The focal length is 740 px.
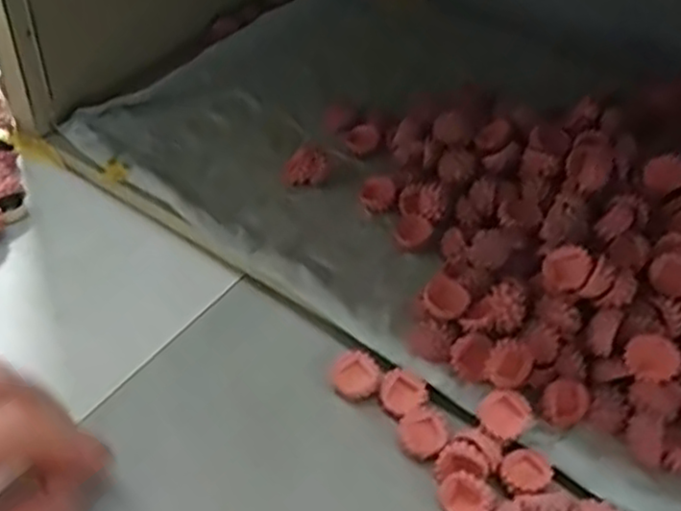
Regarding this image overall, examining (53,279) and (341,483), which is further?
(53,279)

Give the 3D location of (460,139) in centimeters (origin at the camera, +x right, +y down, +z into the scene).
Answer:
(6.4, -6.2, 40.1)

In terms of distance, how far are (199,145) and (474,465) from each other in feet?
0.74

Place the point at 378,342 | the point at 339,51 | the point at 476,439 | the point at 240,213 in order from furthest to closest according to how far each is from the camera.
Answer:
the point at 339,51
the point at 240,213
the point at 378,342
the point at 476,439

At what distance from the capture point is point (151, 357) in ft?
1.09

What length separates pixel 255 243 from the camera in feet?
1.20

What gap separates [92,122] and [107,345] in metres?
0.14

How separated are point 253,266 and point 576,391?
0.509ft

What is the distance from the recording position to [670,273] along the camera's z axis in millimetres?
330

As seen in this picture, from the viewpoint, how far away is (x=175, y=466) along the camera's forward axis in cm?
29.7

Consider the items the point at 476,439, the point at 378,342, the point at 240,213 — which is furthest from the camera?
the point at 240,213

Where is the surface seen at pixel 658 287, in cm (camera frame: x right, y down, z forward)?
(13.8, 1.4, 33.0)

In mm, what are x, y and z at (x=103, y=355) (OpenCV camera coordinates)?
(-107, 45, 332)

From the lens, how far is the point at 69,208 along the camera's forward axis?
1.265 feet

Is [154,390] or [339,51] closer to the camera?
[154,390]

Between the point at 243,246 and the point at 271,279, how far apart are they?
2.4cm

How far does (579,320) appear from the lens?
317mm

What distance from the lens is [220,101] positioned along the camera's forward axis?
0.44m

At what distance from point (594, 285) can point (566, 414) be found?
2.14 inches

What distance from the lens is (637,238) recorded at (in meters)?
0.34

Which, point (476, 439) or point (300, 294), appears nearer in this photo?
point (476, 439)

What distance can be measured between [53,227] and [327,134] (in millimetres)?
157

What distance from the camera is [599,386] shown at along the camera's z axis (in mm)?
315
